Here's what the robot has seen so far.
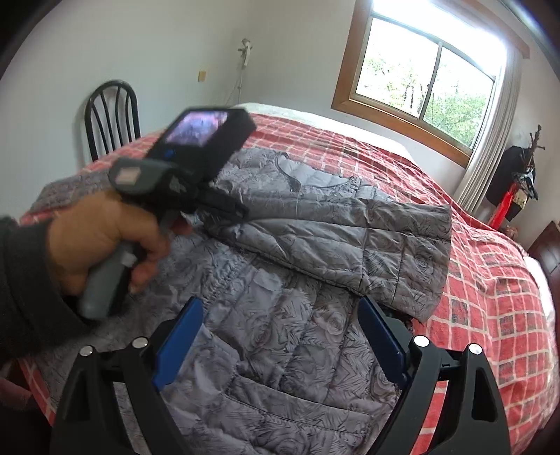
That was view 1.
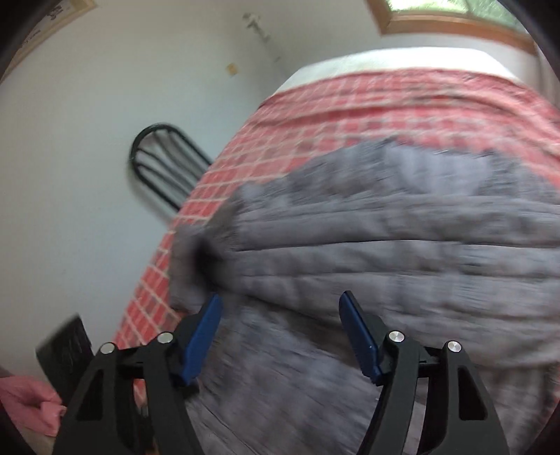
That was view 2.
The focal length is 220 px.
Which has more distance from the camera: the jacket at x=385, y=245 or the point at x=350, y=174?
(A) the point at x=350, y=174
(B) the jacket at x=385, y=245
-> (A)
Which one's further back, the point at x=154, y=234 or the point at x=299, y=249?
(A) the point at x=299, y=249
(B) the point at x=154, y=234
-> (B)
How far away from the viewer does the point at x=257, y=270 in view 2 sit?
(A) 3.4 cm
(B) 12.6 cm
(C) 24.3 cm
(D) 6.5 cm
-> (C)
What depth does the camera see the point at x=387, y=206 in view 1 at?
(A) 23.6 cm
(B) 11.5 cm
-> (A)
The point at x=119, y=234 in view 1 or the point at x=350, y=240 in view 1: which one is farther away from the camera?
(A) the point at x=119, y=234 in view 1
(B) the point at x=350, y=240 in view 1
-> (B)
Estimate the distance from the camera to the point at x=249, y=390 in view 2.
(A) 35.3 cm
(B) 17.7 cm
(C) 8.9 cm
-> (B)
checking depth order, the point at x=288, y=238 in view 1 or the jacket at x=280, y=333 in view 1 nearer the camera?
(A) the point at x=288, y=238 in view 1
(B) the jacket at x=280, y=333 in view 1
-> (B)
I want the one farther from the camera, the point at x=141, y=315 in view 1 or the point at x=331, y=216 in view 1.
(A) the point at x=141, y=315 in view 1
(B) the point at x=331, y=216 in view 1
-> (B)
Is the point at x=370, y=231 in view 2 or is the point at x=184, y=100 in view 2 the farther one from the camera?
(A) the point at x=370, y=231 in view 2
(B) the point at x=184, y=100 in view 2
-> (B)
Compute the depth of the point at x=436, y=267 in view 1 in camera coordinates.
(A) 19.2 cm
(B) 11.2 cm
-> (A)
